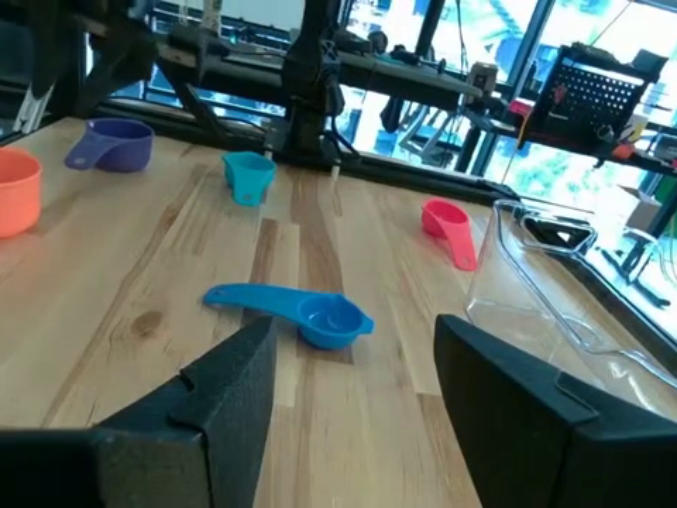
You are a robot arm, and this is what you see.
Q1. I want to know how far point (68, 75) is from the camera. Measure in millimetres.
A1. 642 mm.

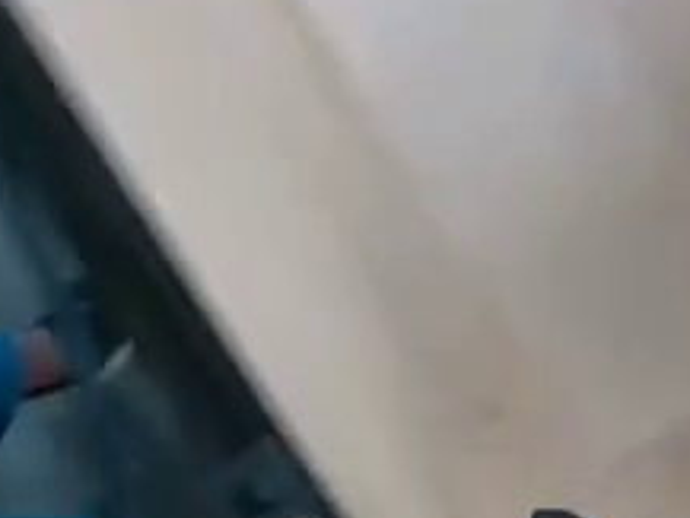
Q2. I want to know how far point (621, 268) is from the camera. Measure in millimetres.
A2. 183 mm.

